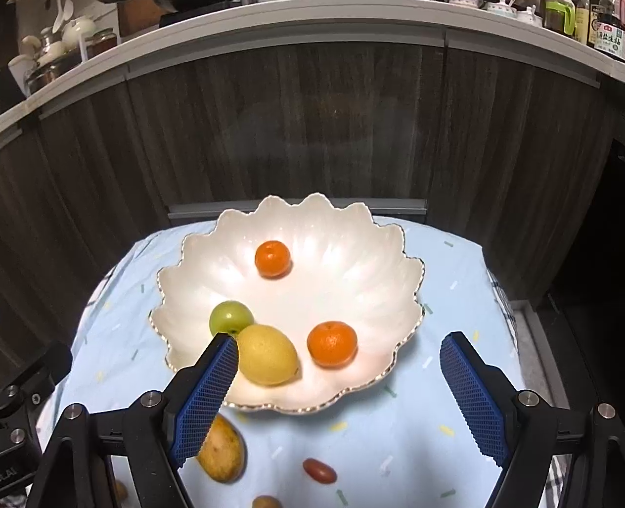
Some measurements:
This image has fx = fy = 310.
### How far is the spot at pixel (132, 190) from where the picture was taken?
61.7 cm

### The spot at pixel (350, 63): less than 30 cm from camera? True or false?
false

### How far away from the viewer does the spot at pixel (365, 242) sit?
36.3 cm

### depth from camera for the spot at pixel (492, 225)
59.0 cm

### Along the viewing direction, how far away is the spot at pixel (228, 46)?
40.8 cm

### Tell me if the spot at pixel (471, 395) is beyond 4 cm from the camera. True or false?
true

